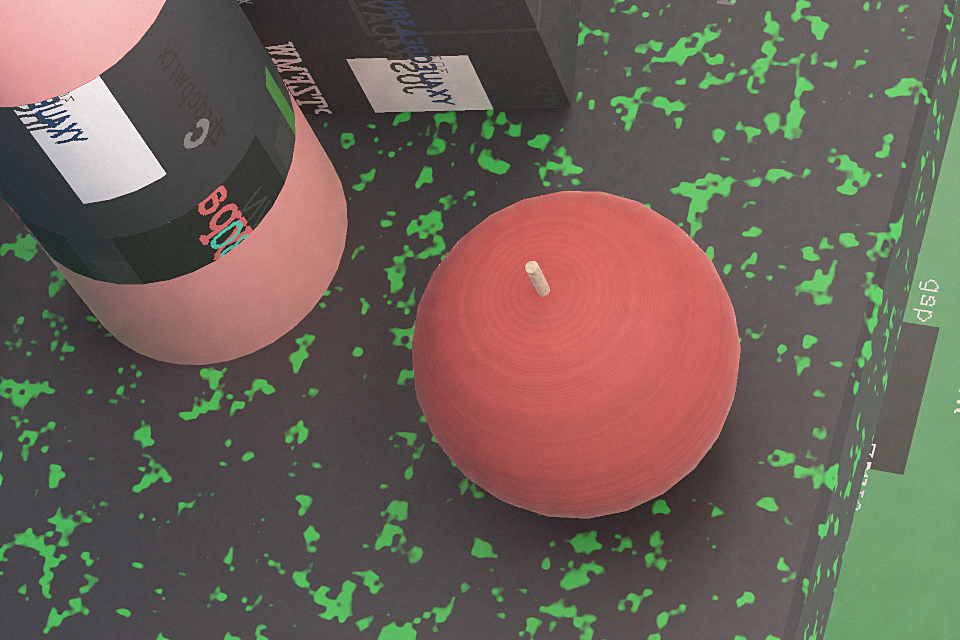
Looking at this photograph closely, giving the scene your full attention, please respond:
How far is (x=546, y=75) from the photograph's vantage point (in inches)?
27.69

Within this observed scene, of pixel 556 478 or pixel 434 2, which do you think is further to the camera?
pixel 434 2

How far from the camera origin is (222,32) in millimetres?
638

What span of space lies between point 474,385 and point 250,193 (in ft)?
0.216

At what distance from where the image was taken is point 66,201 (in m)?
0.644

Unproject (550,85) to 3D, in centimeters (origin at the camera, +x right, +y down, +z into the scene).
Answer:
(1.5, -4.9, 70.7)

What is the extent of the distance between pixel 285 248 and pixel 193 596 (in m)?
0.073

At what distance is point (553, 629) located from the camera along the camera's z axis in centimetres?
66.8

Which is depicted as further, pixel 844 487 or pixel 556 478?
pixel 844 487

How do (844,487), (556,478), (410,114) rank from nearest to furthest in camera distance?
1. (556,478)
2. (844,487)
3. (410,114)

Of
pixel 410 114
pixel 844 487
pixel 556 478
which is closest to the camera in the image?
pixel 556 478

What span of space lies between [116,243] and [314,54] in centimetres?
7.1

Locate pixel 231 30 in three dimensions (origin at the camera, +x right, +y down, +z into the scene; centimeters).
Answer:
(-4.7, -5.5, 64.3)

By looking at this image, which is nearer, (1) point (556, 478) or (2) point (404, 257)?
(1) point (556, 478)

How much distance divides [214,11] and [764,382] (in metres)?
0.136

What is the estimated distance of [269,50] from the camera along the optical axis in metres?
0.705

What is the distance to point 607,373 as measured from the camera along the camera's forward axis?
628 mm

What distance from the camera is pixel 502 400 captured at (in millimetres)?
632

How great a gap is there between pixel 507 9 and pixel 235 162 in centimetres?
6.6

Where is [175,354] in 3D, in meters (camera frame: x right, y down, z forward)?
(-0.064, 0.007, 0.707)

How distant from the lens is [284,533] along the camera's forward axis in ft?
2.264

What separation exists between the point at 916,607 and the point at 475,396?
738mm

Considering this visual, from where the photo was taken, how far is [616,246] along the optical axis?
63.7 cm
